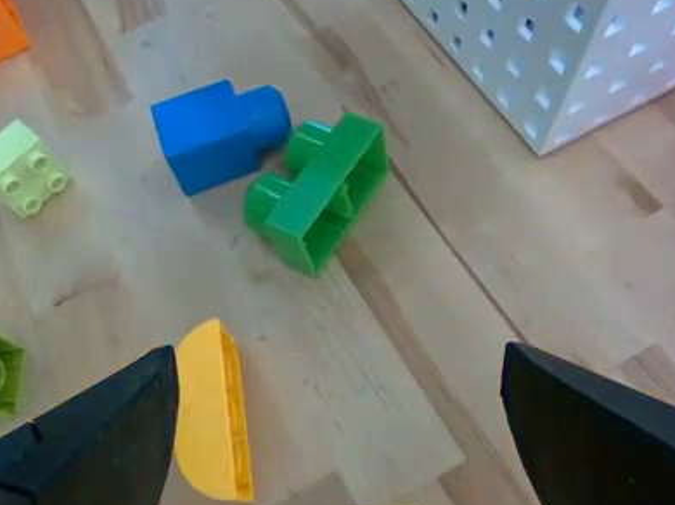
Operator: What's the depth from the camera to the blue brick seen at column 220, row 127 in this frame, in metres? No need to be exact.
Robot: About 0.25 m.
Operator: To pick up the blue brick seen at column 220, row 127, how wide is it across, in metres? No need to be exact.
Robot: About 0.06 m.
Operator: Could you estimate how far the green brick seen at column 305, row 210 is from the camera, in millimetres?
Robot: About 223 mm.
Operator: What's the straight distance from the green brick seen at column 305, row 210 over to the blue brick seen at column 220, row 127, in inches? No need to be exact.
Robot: About 2 in.
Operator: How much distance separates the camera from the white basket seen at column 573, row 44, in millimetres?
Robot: About 200 mm.
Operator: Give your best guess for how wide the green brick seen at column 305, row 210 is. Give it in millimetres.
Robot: About 41 mm.
